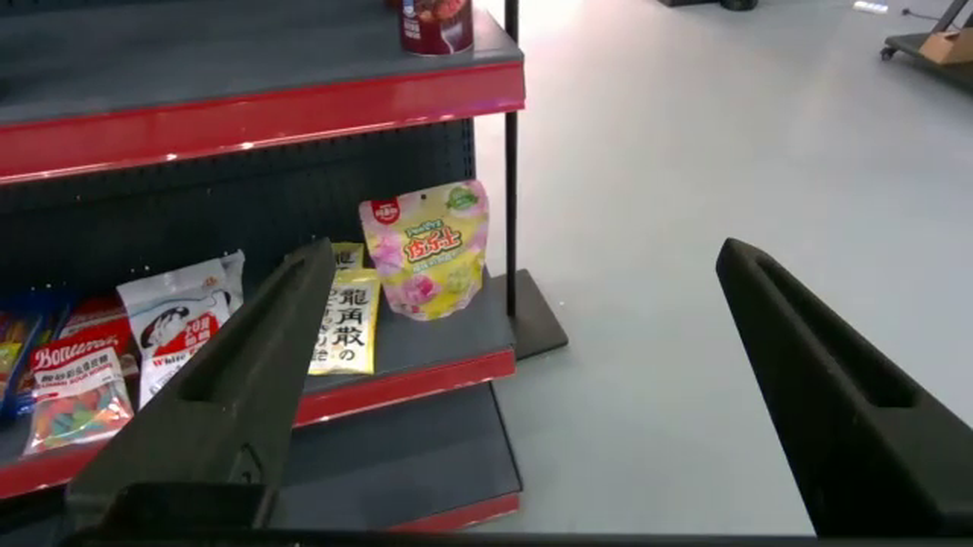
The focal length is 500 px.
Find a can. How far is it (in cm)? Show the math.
Pixel: (444, 40)
Edge pixels: (400, 27), (472, 27)
Span in pixels = 472 − 400 = 72 px
True span ≈ 5.9 cm
Distance from the camera = focal length × true span ÷ span in pixels = 500 × 5.9 ÷ 72 = 41.0 cm
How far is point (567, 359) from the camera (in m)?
1.333
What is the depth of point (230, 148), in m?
0.395
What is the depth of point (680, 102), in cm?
226.1
